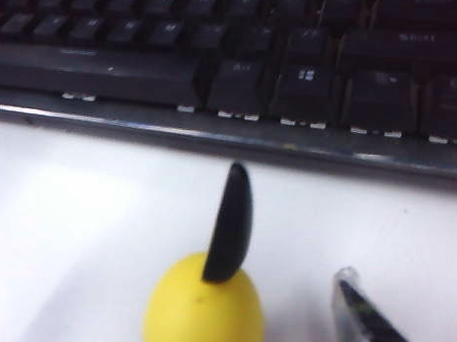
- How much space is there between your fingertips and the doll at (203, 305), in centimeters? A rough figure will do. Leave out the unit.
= 1
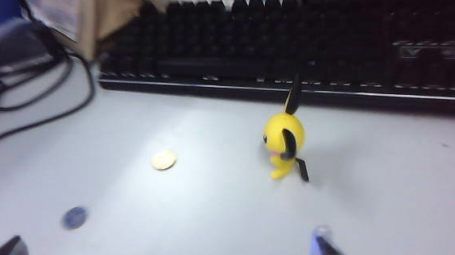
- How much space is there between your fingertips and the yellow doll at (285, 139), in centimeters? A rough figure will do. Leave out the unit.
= 16
